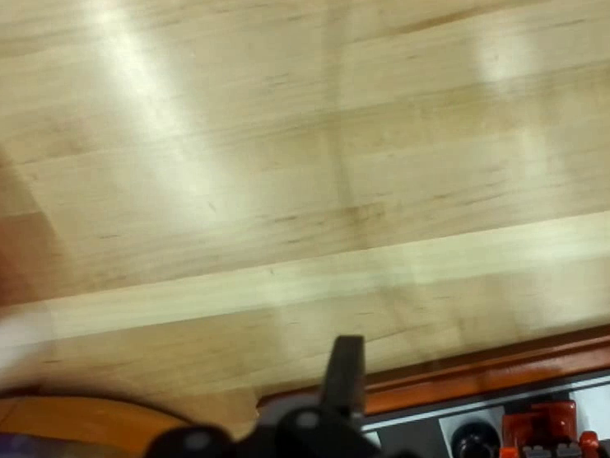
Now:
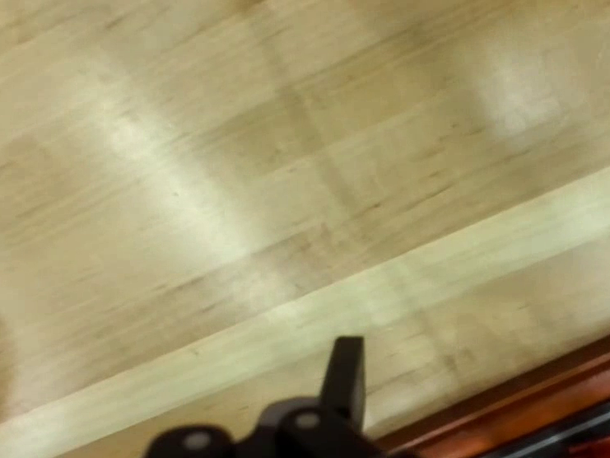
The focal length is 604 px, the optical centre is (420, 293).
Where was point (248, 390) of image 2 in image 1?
[304, 309]
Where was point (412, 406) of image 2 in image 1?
[423, 350]
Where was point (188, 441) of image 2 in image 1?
on the gripper
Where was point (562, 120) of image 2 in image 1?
[589, 170]
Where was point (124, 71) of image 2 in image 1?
[290, 54]
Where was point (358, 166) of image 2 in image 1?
[437, 165]
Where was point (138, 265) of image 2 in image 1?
[251, 196]
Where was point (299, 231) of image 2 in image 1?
[380, 201]
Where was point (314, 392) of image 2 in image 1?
[353, 323]
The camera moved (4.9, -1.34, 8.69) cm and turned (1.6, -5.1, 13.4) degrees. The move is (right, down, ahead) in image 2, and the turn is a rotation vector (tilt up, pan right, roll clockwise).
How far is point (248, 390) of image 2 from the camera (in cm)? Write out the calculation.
Match in image 1: (304, 309)
Lens distortion: small
Without the rotation = (304, 309) rotated by (-1.6, 5.1, -13.4) degrees = (367, 345)
Shift in x = 367 − 248 = 119 px
Pixels from centre = 367 − 420 = -53 px
Depth = (focal length × move right − pixels from centre × move ahead) ÷ shift = (604 × 4.9 − (-53) × 8.69) ÷ 119 = (2959.6 − (-460.57)) ÷ 119 = 3420.17 ÷ 119 = 28.7 cm
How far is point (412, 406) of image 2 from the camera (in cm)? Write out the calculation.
Match in image 1: (423, 350)
Lens distortion: small
Without the rotation = (423, 350) rotated by (-1.6, 5.1, -13.4) degrees = (492, 359)
Shift in x = 492 − 412 = 80 px
Pixels from centre = 492 − 420 = 72 px
Depth = (focal length × move right − pixels from centre × move ahead) ÷ shift = (604 × 4.9 − 72 × 8.69) ÷ 80 = (2959.6 − 625.68) ÷ 80 = 2333.92 ÷ 80 = 29.2 cm
